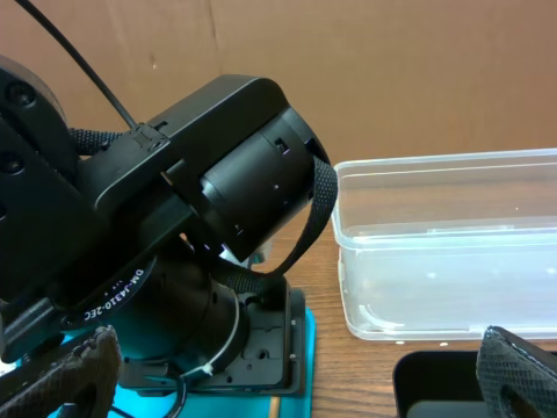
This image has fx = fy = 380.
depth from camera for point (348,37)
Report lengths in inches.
~20.5 in.
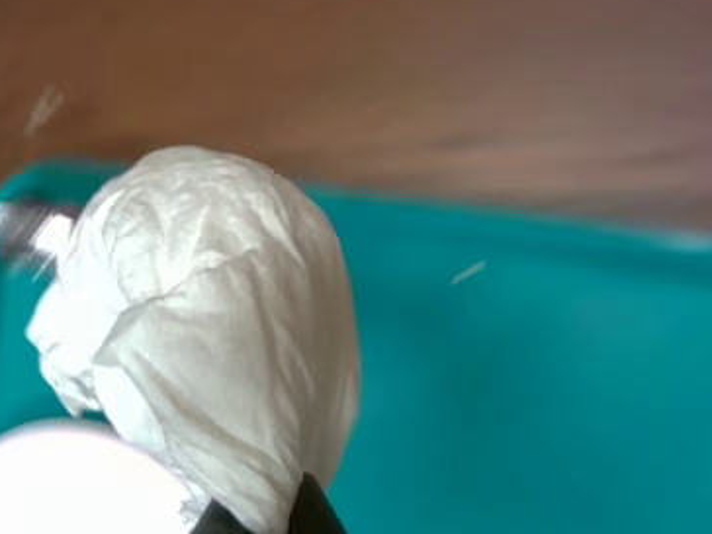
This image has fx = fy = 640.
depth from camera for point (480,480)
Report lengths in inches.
~9.9 in.
